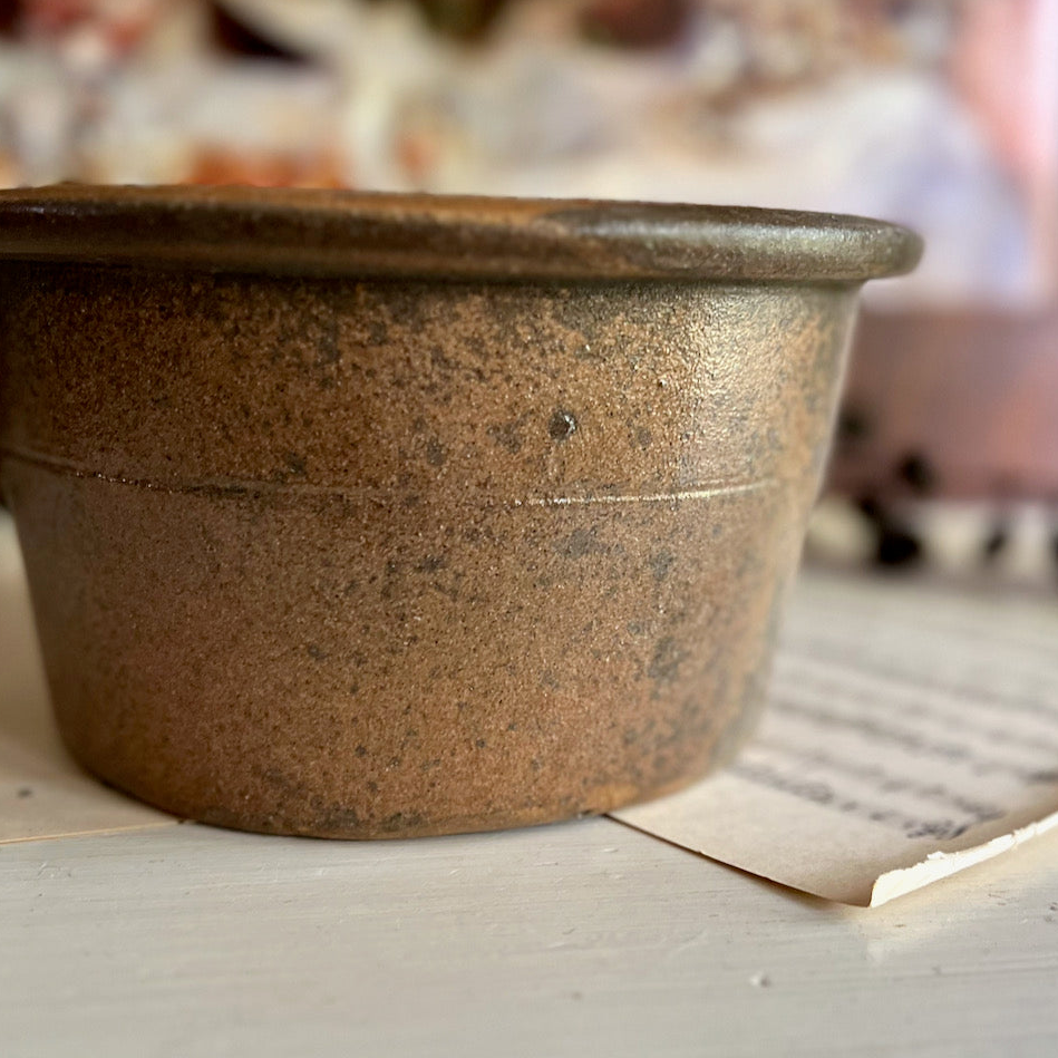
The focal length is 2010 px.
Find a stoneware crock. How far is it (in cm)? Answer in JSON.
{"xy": [404, 486], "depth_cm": 28.5}
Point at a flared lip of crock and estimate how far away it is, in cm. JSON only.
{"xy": [409, 235], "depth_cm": 26.7}
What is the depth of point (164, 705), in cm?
30.2
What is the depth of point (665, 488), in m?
0.296
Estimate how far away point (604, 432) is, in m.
0.288
